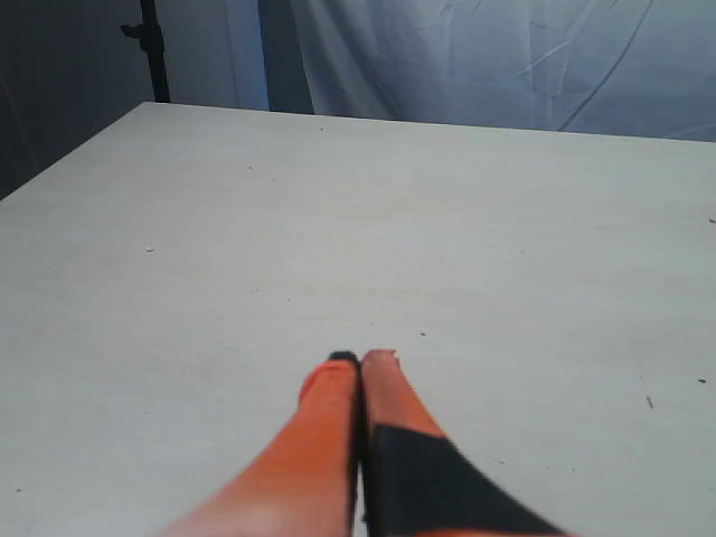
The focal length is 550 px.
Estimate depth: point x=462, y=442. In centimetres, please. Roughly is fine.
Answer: That's 30 centimetres.
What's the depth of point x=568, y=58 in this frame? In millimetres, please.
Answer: Somewhere near 757 millimetres.
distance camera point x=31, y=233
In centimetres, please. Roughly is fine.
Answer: I'd estimate 47 centimetres.
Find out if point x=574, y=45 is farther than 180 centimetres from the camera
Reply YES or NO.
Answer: NO.
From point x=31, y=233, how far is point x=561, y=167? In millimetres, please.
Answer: I'd say 513 millimetres.
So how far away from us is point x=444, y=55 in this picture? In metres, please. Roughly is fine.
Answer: Close to 0.81 metres.
